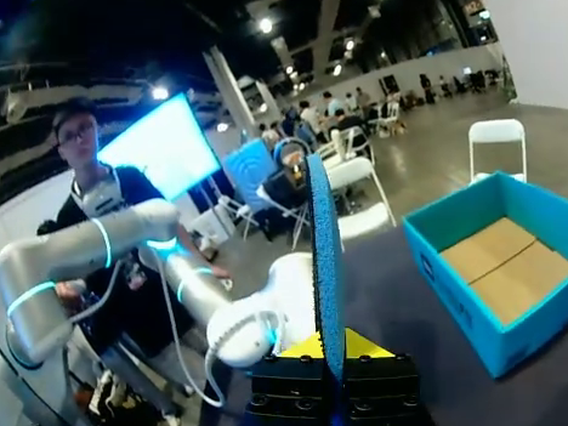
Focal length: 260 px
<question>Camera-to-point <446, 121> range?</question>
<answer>14.5 ft</answer>
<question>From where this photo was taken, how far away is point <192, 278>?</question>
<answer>1.6 ft</answer>
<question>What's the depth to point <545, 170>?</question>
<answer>5.2 ft</answer>
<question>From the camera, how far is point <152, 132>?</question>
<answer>5.1 ft</answer>
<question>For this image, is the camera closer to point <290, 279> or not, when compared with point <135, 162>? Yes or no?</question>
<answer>Yes</answer>
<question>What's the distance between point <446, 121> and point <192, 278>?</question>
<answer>18.8 ft</answer>
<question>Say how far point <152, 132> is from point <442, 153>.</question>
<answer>12.2 ft</answer>
